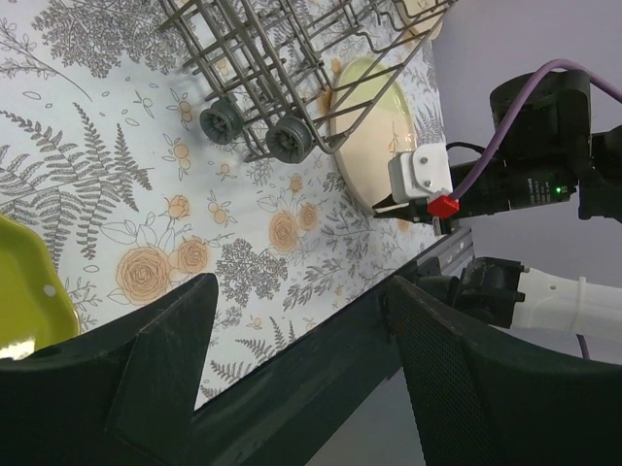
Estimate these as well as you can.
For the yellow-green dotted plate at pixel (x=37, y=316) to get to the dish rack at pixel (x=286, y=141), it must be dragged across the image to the right.
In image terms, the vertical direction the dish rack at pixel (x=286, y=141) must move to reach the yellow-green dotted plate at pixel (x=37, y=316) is down.
